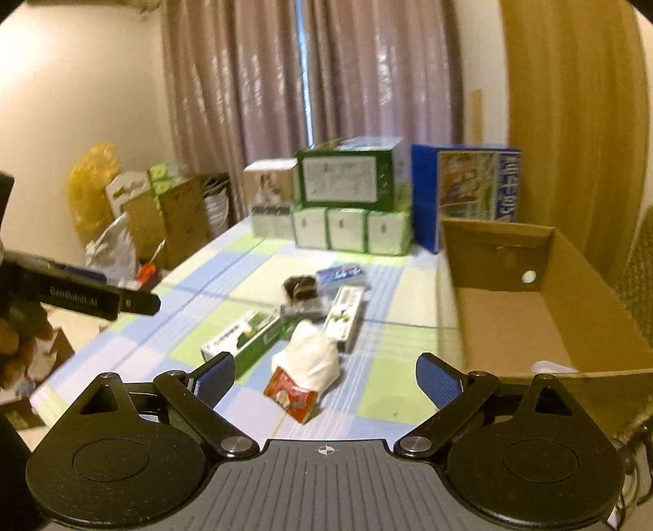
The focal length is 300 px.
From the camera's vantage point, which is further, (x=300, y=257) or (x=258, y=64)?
(x=258, y=64)

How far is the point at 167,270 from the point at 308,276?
3.490ft

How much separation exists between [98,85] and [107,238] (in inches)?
45.57

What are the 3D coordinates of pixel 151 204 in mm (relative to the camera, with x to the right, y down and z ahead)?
(-787, -356, 1187)

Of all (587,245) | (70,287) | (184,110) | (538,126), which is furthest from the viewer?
(184,110)

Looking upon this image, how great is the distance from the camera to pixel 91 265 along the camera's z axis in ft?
3.385

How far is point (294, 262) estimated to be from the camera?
2.150 ft

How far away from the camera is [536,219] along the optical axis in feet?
2.285

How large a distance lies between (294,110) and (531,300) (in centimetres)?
152.4

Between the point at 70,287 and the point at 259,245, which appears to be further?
the point at 259,245

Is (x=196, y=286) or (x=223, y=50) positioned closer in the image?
(x=196, y=286)

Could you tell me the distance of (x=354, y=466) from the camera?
0.051 metres

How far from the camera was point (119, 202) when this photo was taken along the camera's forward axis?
4.261ft

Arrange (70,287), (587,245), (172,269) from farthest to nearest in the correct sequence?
1. (172,269)
2. (587,245)
3. (70,287)

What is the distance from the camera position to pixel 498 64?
57.7 centimetres

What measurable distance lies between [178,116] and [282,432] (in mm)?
2140

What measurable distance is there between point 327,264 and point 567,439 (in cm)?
59.8

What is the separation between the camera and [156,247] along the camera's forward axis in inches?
49.57

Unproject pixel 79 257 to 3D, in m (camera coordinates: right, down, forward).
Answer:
(-1.458, -0.153, 1.372)

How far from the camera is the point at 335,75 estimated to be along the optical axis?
4.409 ft

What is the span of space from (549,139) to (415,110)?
0.946 m

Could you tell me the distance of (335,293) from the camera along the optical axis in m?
0.507

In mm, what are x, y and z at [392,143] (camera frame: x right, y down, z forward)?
(146, -305, 610)
